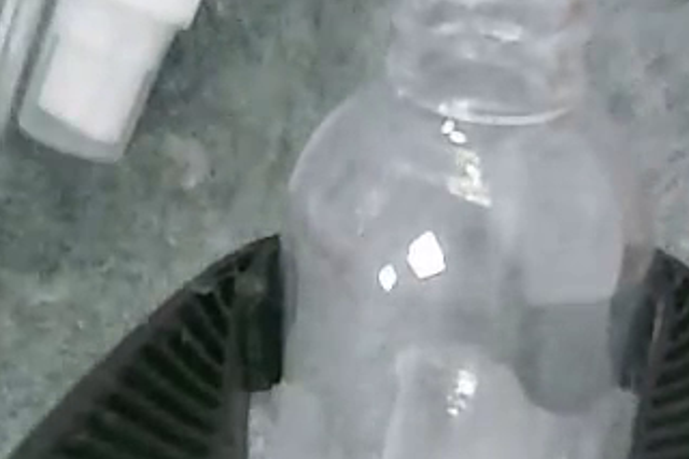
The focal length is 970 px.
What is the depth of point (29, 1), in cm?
15.2
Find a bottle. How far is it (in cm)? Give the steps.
Pixel: (455, 235)
Endpoints: (289, 281), (621, 281)
Size in the image = 621 - 289 = 332 px
Physical size ≈ 4.4 cm
Distance = focal length · physical size / size in the image = 970 · 4.4 / 332 = 12.9 cm
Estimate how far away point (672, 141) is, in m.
0.176
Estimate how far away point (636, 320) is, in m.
0.129
